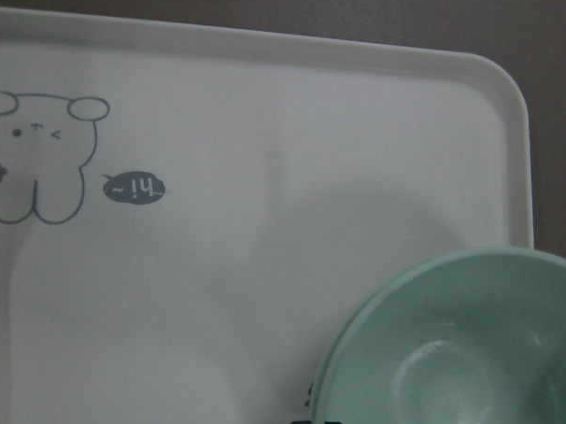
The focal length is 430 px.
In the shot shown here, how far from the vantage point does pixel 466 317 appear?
7.60 inches

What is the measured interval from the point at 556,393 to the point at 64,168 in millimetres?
246

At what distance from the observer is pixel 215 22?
0.741 feet

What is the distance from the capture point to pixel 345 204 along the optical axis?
22.4 centimetres

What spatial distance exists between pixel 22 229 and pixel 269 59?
0.474 ft

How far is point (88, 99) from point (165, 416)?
0.154 metres

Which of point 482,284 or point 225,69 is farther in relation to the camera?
point 225,69

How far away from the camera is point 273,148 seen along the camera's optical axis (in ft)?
0.729

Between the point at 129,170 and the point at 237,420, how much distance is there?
0.130 metres

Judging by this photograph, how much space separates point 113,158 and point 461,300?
17.3cm

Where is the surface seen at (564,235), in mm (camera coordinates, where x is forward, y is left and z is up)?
(243, -159, -13)

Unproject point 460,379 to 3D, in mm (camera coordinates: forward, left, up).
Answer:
(201, -83, -78)

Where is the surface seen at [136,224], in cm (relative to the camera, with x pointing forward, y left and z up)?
(20.8, 7.0, -0.6)

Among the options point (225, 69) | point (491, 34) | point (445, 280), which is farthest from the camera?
point (491, 34)

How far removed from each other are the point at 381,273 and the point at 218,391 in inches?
3.89

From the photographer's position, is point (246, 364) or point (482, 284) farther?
point (246, 364)

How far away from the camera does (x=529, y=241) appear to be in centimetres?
23.4

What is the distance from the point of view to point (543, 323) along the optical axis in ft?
0.607

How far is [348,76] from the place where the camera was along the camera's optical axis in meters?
0.233

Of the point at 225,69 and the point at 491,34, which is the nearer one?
the point at 225,69

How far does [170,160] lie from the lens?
214 millimetres

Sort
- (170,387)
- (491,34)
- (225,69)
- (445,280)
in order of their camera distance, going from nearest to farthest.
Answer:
(445,280) → (170,387) → (225,69) → (491,34)

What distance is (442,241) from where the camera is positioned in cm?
23.1
